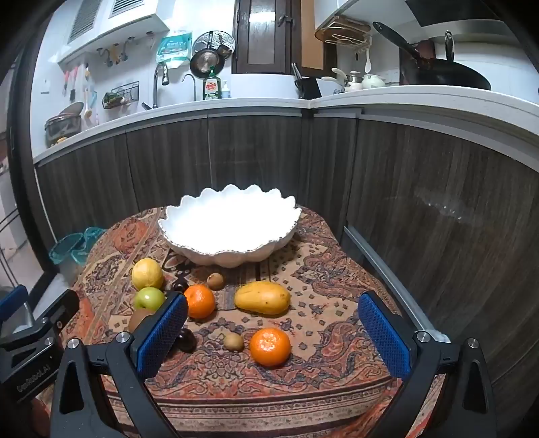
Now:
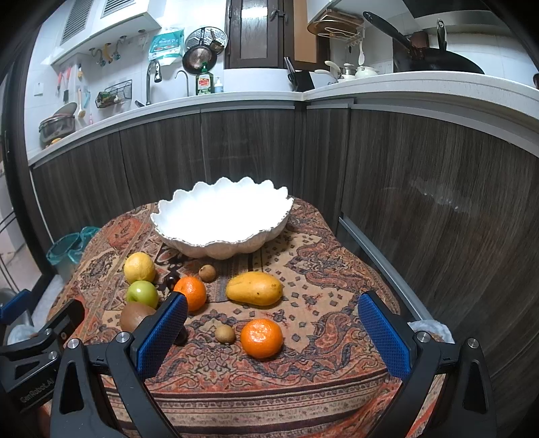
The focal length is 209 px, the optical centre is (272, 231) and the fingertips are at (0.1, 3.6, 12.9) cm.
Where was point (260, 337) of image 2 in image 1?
[269, 346]
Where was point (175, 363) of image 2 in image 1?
[183, 370]
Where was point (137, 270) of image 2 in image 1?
[145, 276]
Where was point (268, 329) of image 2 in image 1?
[277, 338]
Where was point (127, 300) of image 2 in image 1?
[135, 306]
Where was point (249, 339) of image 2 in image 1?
[258, 347]
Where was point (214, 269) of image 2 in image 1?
[222, 277]
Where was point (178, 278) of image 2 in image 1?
[187, 286]
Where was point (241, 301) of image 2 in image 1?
[249, 309]
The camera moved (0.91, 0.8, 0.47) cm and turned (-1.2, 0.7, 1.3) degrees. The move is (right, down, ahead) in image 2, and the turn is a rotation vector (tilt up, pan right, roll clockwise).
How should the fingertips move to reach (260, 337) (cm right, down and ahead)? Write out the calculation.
Same point in image 1: (269, 346)
Lens distortion: too large to triangulate
Depth by eye ≈ 19.1 cm
Right of the camera ≈ -1.2 cm
Down from the camera ≈ 10.7 cm
From the fingertips = (right, down, depth) - fingertips = (-1.2, 10.7, 19.1) - (0.1, 3.6, 12.9) = (-1.3, 7.1, 6.2) cm
Would closing now pinch that exact spot? no
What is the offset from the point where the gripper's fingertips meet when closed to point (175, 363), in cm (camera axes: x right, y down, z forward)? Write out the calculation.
Same point in image 1: (183, 370)
Lens distortion: too large to triangulate
Depth by eye ≈ 18.2 cm
Right of the camera ≈ -11.0 cm
Down from the camera ≈ 14.9 cm
From the fingertips = (right, down, depth) - fingertips = (-11.0, 14.9, 18.2) - (0.1, 3.6, 12.9) = (-11.1, 11.3, 5.3) cm
Would closing now pinch that exact spot? no
